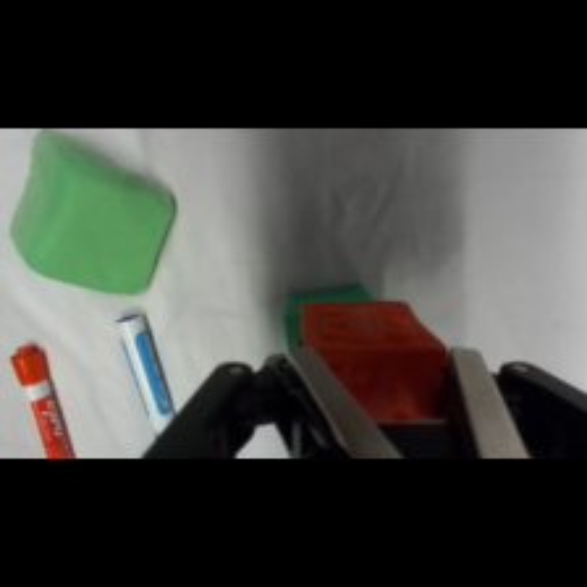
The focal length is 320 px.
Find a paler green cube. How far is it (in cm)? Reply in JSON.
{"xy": [82, 218], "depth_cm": 18.1}
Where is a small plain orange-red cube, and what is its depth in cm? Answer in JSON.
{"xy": [381, 352], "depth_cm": 11.3}
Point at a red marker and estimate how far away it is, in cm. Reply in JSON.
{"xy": [30, 362], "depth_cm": 23.8}
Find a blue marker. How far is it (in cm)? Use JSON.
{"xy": [137, 341], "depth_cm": 22.6}
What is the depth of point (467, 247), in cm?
21.5
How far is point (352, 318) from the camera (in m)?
0.138
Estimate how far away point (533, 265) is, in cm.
21.6
